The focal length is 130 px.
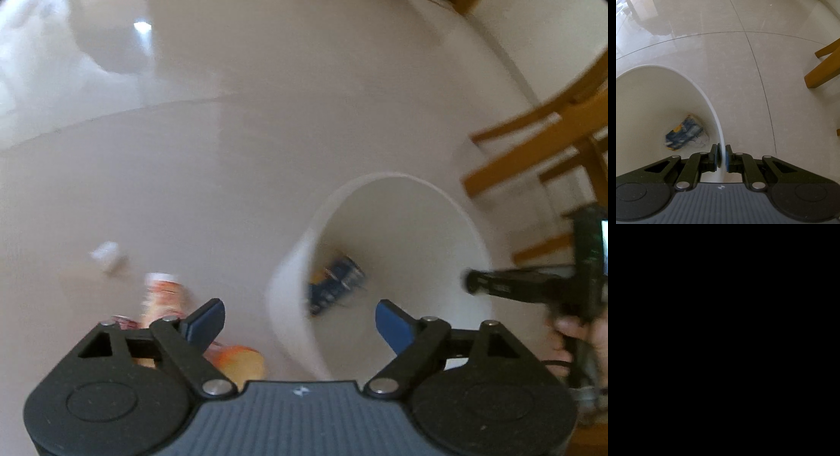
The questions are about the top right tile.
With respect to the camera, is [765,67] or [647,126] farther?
[765,67]

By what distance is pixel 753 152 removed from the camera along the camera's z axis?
37.8 cm

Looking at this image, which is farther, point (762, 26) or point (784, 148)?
point (762, 26)

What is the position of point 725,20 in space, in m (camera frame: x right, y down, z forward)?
(-0.005, -0.410, 0.485)

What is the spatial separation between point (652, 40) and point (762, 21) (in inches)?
20.40

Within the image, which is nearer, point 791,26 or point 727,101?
point 727,101

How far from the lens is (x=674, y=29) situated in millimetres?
452

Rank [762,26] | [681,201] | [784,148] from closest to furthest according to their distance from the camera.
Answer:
[681,201] < [784,148] < [762,26]

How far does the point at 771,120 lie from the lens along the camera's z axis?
40.6 cm

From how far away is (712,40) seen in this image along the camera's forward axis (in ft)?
1.480

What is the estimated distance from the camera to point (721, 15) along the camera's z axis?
1.614 ft

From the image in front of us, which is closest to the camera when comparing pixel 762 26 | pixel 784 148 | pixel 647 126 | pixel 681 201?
pixel 681 201

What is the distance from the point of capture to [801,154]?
15.37 inches

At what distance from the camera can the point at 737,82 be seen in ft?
1.378

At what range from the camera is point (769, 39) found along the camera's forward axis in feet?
1.586

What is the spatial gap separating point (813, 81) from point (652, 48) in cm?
64.8

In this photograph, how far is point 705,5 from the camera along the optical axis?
50.5 centimetres

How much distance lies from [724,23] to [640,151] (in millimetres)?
561

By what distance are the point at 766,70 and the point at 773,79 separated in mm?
41

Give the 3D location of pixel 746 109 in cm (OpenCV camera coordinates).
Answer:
(5.6, -0.8, 40.4)

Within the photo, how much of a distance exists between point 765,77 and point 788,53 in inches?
7.36

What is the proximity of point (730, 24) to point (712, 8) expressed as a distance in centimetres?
15.7

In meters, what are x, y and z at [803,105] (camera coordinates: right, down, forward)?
(0.283, -0.028, 0.431)
